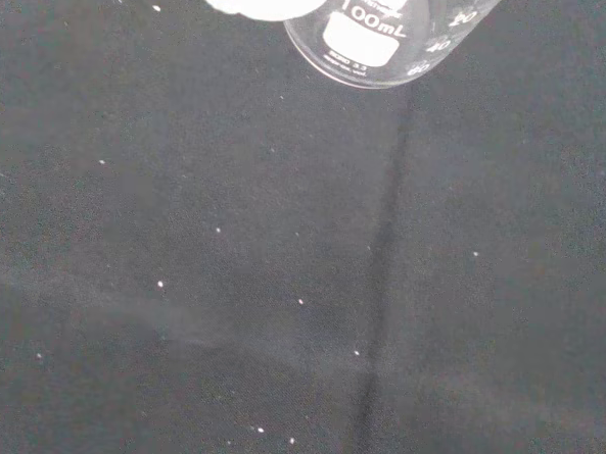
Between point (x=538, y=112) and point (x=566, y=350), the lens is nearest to point (x=566, y=350).
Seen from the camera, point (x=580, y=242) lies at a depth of 0.31 meters.
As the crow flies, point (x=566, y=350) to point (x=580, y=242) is 0.06 meters.
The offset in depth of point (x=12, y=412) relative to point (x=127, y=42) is -0.07 meters.
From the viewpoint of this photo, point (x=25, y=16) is 0.29 meters away.
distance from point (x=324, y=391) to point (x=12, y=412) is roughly 0.12 meters
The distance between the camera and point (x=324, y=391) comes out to 0.26 meters.
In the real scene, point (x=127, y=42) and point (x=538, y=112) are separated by 0.21 meters, point to point.
